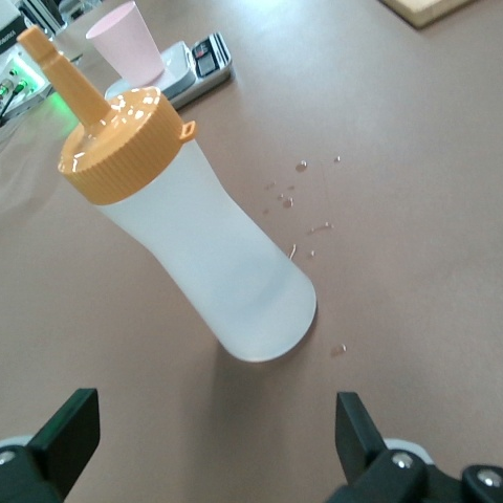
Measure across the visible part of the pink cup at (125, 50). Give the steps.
Real span ≈ 6.5 cm
Endpoints: (109, 63), (149, 32)
Apparent span = sqrt((149 - 109)^2 + (63 - 32)^2) = 51 px
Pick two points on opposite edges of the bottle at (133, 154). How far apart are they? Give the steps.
Real span ≈ 19.5 cm
Endpoints: (22, 35), (302, 335)
Apparent span = sqrt((302 - 22)^2 + (335 - 35)^2) = 410 px
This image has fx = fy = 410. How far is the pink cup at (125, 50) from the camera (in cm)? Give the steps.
Depth = focal length * real span / apparent span = 410 * 6.5 / 51 = 52.3 cm
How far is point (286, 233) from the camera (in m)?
0.31
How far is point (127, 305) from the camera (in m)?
0.35
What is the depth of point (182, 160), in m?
0.16
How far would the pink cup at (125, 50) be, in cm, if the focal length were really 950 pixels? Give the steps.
Depth = focal length * real span / apparent span = 950 * 6.5 / 51 = 121.1 cm
